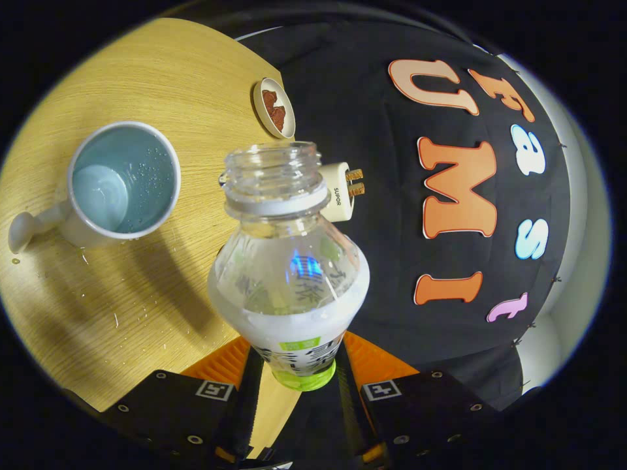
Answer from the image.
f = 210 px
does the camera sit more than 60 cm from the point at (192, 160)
No
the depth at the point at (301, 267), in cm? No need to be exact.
Roughly 7 cm
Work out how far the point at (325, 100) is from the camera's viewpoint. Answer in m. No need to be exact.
Roughly 0.58 m
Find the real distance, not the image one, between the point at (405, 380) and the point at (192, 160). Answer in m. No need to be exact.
Roughly 0.38 m
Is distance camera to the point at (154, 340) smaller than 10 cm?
No
